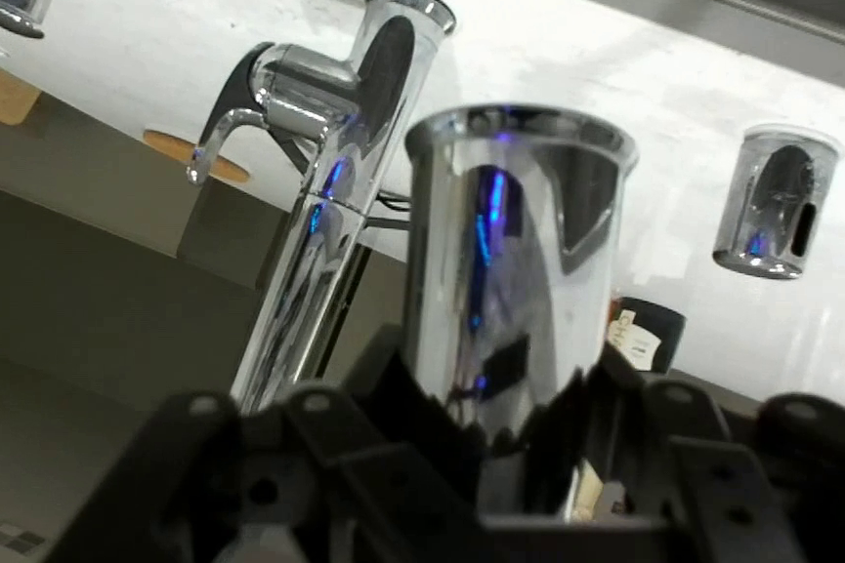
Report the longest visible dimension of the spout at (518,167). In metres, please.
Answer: close to 0.060 m
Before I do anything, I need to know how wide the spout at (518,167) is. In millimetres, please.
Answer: Just about 39 mm.
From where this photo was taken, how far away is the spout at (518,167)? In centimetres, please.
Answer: Approximately 13.2 cm.
